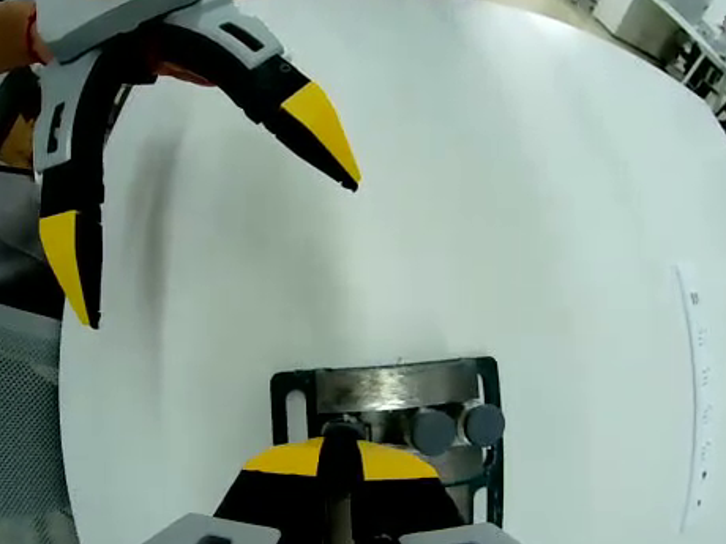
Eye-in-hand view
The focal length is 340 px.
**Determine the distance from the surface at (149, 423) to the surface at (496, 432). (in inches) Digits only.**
8.1

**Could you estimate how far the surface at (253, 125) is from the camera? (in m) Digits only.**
0.253

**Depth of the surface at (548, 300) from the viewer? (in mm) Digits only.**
216

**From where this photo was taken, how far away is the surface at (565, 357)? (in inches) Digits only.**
8.0

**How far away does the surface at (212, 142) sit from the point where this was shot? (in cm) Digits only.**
24.5

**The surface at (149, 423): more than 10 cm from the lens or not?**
Yes.

